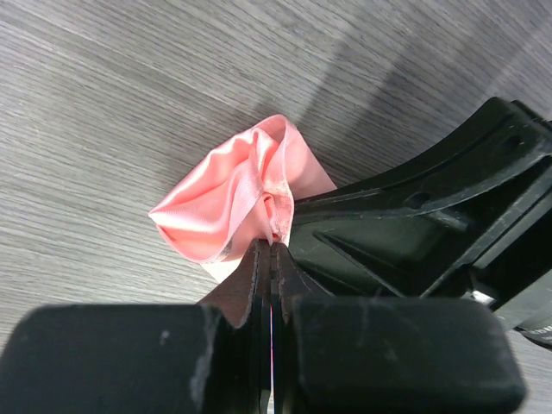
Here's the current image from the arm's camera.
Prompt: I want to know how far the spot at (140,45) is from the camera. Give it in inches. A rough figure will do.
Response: 5 inches

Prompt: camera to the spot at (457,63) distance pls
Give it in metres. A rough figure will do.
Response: 0.17 metres

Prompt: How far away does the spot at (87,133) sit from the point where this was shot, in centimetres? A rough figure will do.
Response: 14 centimetres

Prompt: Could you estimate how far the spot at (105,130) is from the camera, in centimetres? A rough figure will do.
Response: 14 centimetres

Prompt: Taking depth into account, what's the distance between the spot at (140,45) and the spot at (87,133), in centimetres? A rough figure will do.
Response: 4 centimetres

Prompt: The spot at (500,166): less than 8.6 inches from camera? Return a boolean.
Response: true

